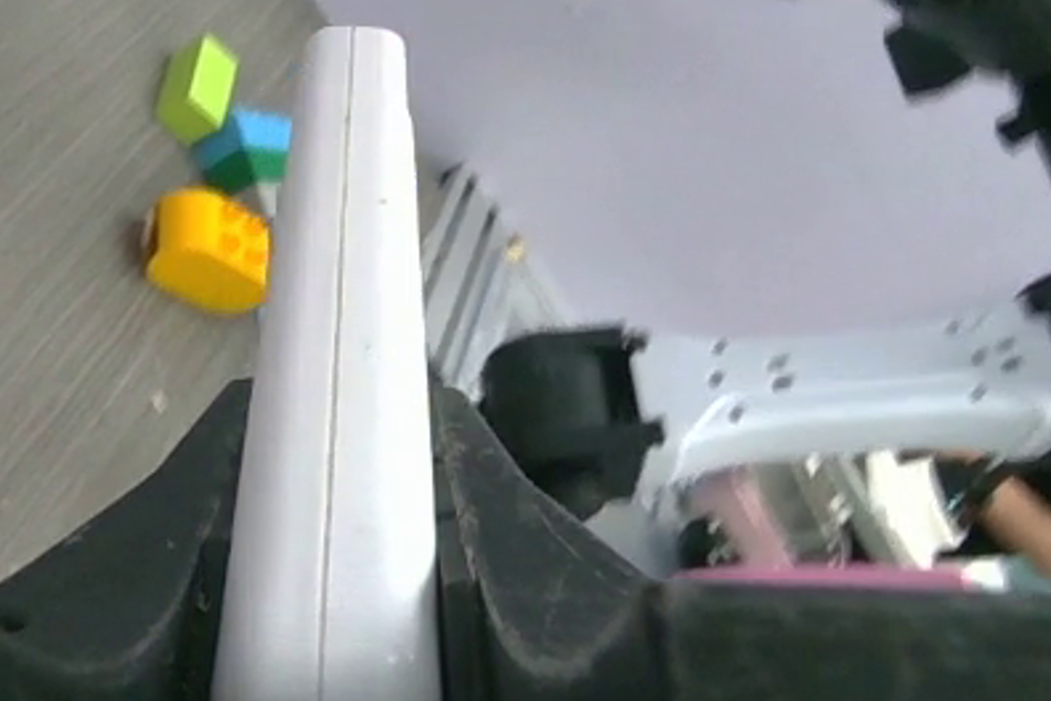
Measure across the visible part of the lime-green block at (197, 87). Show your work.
Actual size ~ 5.9 cm
Edges: (184, 142), (211, 36)
Size in pixels = sqrt((211 - 184)**2 + (142 - 36)**2) = 109 px
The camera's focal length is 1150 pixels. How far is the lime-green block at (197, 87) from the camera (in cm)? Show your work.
Distance from the camera = focal length * actual size / size in pixels = 1150 * 5.9 / 109 = 62.2 cm
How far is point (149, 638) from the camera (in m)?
0.071
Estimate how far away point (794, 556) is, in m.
1.023
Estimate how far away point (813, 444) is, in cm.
52.9
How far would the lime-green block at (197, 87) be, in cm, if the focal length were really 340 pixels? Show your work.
Distance from the camera = focal length * actual size / size in pixels = 340 * 5.9 / 109 = 18.4 cm
